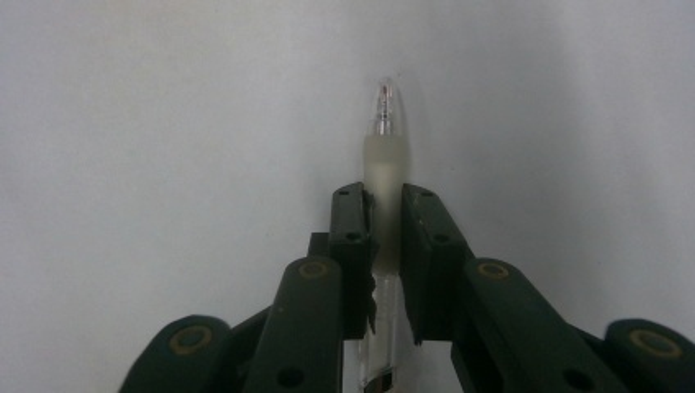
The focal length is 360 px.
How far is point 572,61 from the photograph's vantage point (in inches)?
4.19

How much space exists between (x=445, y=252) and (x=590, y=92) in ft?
0.257

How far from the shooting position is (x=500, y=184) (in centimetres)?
11.0

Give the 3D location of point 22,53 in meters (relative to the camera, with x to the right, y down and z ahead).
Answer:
(-0.094, -0.041, 0.102)

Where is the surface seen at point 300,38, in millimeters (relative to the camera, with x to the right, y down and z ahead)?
(-13, -46, 104)

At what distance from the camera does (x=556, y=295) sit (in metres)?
0.114

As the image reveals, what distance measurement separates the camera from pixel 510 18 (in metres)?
0.105

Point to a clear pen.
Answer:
(386, 177)

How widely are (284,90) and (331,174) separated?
0.093ft

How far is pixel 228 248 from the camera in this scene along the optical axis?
11.0cm

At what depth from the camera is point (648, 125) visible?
10.9 cm

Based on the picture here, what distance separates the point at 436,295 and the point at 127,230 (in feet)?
0.306

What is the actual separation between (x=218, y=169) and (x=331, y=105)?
3.9 centimetres

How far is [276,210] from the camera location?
0.357ft

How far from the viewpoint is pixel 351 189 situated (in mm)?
99
